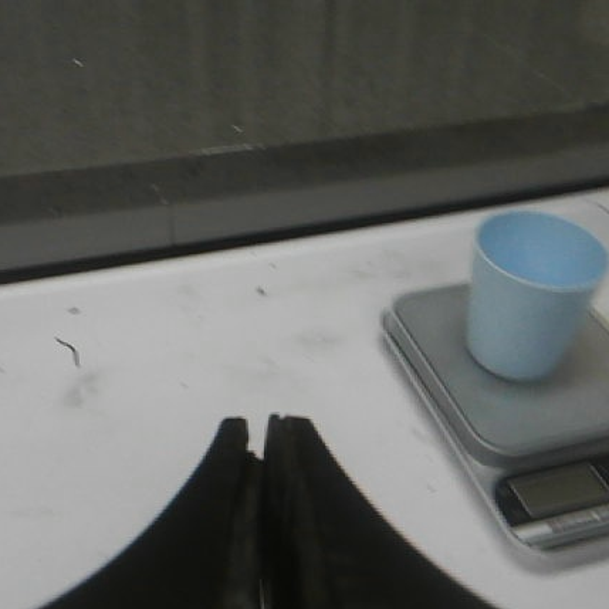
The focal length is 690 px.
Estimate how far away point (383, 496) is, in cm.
41.6
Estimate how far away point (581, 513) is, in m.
0.39
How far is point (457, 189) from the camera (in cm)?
64.7
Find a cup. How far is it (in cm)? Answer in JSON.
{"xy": [541, 266], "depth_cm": 44.0}
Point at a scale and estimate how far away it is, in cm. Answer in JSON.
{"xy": [578, 457], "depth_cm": 41.5}
